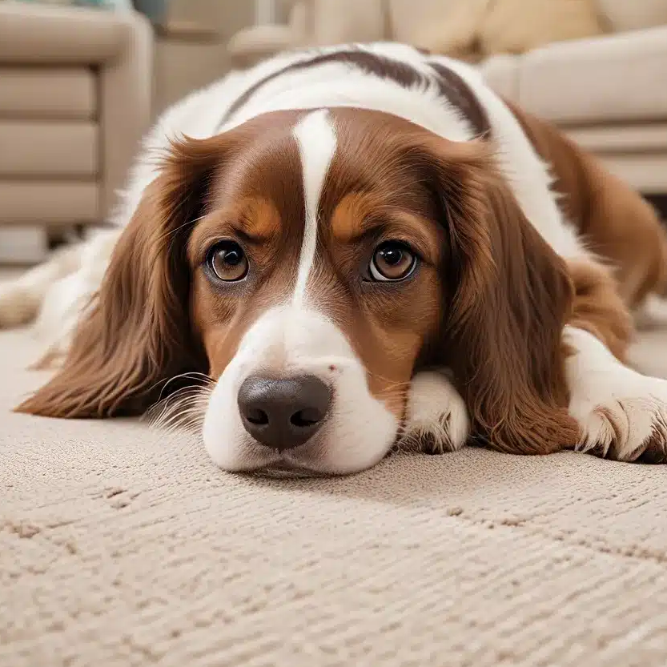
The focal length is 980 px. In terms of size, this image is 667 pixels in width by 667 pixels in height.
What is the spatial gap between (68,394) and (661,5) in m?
4.05

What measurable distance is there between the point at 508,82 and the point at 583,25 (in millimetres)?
909

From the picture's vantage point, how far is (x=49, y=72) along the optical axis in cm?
478

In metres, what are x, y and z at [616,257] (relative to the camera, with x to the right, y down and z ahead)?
(0.77, -0.21, 2.66)

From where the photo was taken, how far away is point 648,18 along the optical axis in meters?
4.76

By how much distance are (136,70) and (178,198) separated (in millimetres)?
3581

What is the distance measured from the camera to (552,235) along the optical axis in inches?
79.0

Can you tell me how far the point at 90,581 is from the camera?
855mm

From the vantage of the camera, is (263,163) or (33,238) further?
(33,238)

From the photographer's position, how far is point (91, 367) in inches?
66.8

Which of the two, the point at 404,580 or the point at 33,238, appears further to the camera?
the point at 33,238

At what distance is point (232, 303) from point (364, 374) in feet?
0.87

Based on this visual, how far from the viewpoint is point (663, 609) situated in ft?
2.63

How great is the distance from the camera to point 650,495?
1142mm

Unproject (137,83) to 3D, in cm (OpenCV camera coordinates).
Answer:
(-98, -125, 493)

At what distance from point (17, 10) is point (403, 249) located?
3.83 metres

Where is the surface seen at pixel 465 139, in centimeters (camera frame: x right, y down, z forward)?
(25, -37, 187)

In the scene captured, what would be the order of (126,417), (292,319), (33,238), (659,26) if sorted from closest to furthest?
(292,319), (126,417), (659,26), (33,238)

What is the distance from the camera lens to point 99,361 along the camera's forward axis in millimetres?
1698

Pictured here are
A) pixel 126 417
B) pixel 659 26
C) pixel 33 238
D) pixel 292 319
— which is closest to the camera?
pixel 292 319

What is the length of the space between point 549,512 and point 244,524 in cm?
33

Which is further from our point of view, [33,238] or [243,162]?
[33,238]

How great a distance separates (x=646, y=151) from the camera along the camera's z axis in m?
3.67
